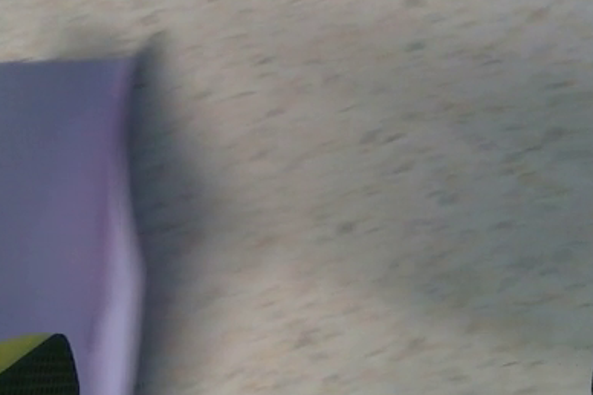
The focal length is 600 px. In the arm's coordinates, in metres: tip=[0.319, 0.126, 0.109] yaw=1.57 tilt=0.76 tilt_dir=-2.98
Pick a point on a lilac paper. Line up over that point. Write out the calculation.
Lilac paper: at (35, 250)
Where the gripper would land: (383, 344)
Gap right in the image ≈ -0.124 m
Gap up in the image ≈ 0.032 m
Image right, in the arm's axes = (cos(yaw), sin(yaw)) = (cos(1.57), sin(1.57)) = (0.001, 1.000)
Image up, in the arm's axes = (-sin(yaw), cos(yaw)) = (-1.000, 0.001)
Move = gap right × image right + gap up × image up = -0.124 × (0.001, 1.000) + 0.032 × (-1.000, 0.001) = (-0.032, -0.124) m
Goal = tip + move = (0.319, 0.126) + (-0.032, -0.124) = (0.287, 0.002) m
Length of the move = √((-0.032)² + (-0.124)²) = 0.128 m
Lined up before the move (within 0.02 m)? 0.128 ≥ 0.02, so no
